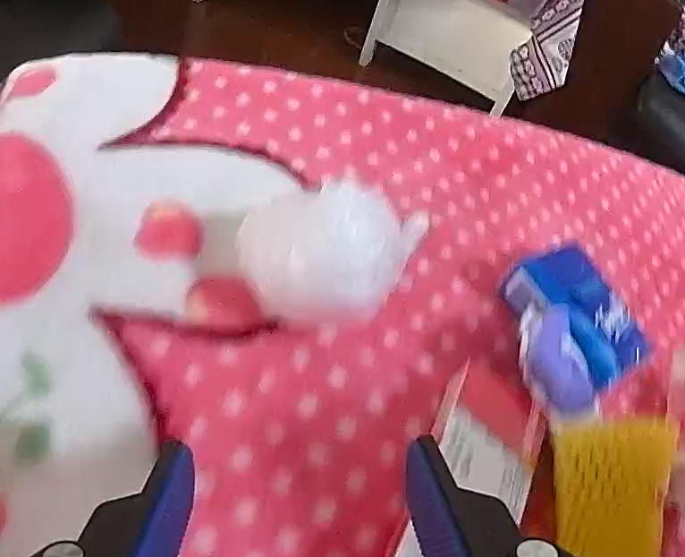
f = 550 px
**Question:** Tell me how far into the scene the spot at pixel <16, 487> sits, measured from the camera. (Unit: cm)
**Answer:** 15.0 centimetres, roughly.

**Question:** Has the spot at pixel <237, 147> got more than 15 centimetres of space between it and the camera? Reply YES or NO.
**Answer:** YES

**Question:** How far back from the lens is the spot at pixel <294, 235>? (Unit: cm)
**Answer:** Roughly 19.9 centimetres from the viewpoint.

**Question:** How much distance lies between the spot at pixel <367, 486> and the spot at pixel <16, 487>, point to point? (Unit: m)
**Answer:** approx 0.124 metres

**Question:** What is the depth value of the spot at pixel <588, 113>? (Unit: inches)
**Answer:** Maybe 41.5 inches.

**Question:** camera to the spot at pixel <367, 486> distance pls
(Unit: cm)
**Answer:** 19.1 centimetres from the camera.

